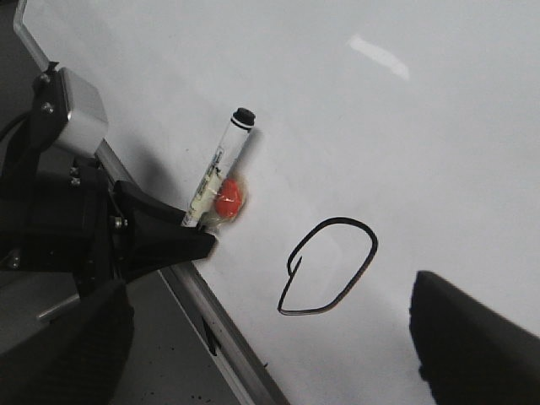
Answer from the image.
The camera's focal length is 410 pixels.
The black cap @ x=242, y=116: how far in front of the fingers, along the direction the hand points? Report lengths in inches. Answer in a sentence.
Counting only the direction the gripper points, the black cap @ x=242, y=116 is ahead of the jaw tips by 6.7 inches.
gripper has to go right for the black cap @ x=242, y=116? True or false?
False.
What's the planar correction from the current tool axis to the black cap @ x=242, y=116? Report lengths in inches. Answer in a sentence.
Aligning the claw with the black cap @ x=242, y=116 in the gripper's frame takes 0.7 inches to the left and 0.9 inches up.
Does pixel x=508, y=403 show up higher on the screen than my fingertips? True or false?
False.
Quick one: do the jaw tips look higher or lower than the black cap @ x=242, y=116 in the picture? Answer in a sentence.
The jaw tips are lower in the picture.
